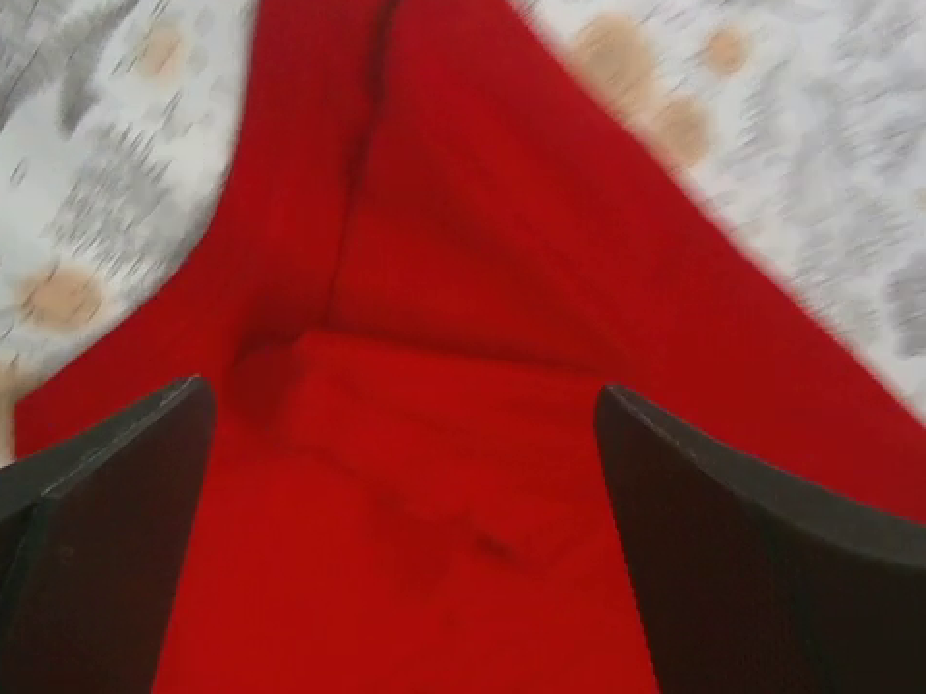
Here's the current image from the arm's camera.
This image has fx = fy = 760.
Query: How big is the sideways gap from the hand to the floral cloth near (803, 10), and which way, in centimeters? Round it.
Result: Right: 17 cm.
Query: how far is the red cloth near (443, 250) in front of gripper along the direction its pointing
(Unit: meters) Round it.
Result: 0.10 m.
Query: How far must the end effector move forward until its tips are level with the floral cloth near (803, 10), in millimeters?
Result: 217 mm.
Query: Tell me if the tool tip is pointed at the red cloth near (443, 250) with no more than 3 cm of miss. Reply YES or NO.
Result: NO.
